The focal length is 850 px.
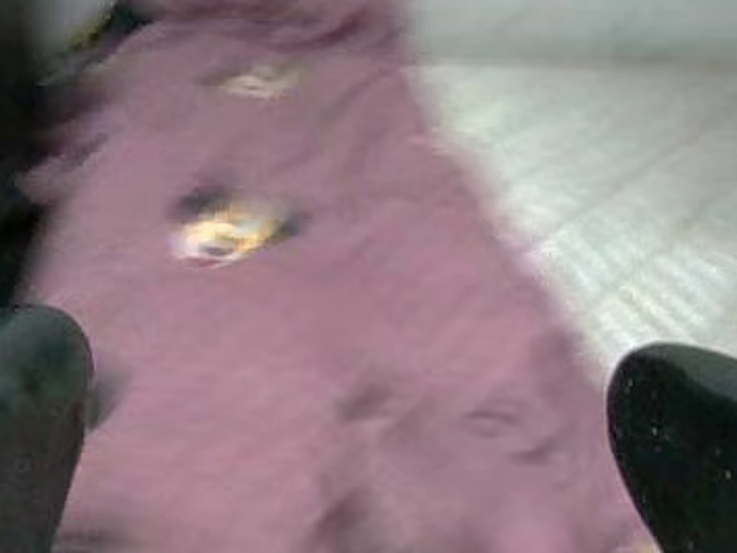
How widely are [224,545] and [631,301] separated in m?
0.453

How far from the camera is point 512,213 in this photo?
894 mm

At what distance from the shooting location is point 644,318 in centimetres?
71.4

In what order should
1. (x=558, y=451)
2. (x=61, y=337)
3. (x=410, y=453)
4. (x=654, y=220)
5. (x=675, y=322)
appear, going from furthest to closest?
1. (x=654, y=220)
2. (x=675, y=322)
3. (x=558, y=451)
4. (x=410, y=453)
5. (x=61, y=337)

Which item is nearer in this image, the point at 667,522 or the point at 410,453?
the point at 667,522

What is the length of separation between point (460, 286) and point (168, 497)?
0.324 meters

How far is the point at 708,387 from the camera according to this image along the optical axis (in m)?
0.085

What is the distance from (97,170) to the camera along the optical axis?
2.836 ft

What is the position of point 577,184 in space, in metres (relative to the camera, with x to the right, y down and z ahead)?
(0.235, -0.104, 0.988)

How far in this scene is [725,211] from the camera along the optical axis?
0.944 meters

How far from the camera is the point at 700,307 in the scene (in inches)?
29.08

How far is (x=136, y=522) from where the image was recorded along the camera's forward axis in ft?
1.406

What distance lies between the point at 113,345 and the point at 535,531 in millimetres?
329

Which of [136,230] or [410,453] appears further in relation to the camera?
[136,230]

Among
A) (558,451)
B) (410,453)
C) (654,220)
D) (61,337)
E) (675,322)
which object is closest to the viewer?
(61,337)

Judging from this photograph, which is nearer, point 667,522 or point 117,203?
point 667,522

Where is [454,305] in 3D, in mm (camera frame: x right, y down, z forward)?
(65, 23, 661)

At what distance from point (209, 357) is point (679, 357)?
0.504 meters

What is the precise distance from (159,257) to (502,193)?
1.329 ft

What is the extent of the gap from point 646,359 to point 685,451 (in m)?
0.012

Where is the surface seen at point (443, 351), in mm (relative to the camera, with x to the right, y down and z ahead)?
(52, 54, 603)

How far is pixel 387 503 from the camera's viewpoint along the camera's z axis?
1.111 feet

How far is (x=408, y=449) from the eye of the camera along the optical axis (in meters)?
0.372
